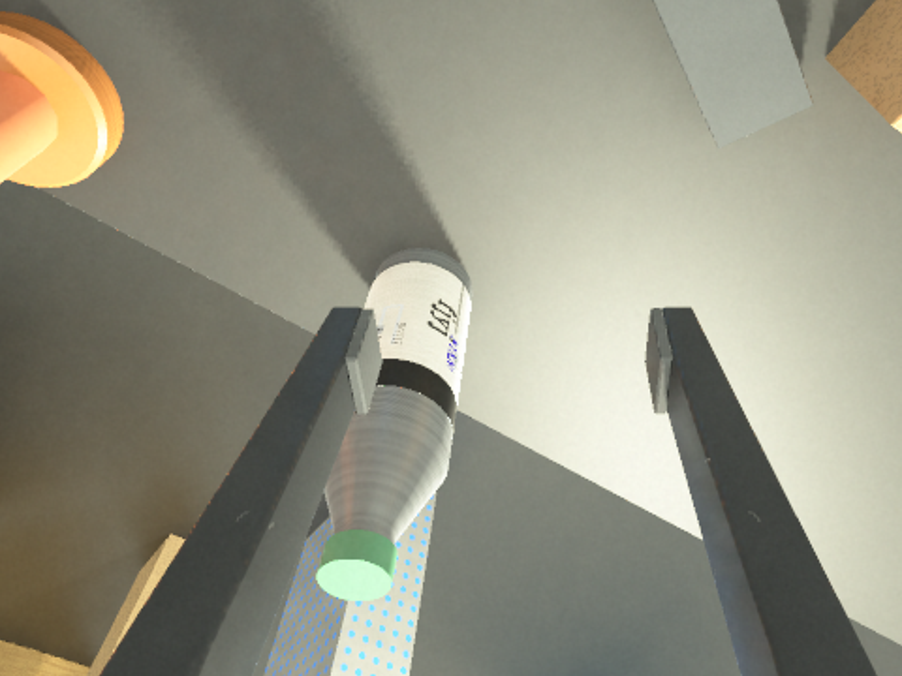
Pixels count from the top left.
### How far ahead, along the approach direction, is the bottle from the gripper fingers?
10.9 centimeters

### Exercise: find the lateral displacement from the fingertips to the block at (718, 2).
Right by 8.6 centimeters

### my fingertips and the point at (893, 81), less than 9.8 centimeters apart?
Nope

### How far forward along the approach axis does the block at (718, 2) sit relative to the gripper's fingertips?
21.4 centimeters

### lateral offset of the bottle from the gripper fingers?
Left by 5.8 centimeters

